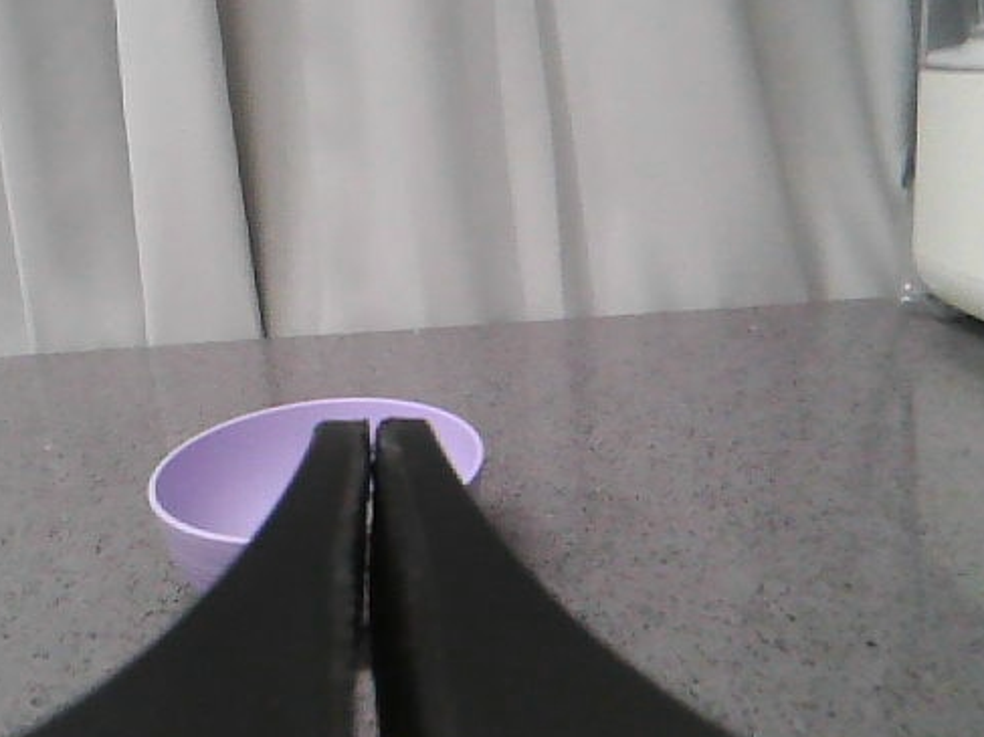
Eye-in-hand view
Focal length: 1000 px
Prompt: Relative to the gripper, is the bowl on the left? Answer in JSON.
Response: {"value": true}

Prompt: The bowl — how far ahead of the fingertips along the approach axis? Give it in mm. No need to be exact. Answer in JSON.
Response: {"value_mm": 269}

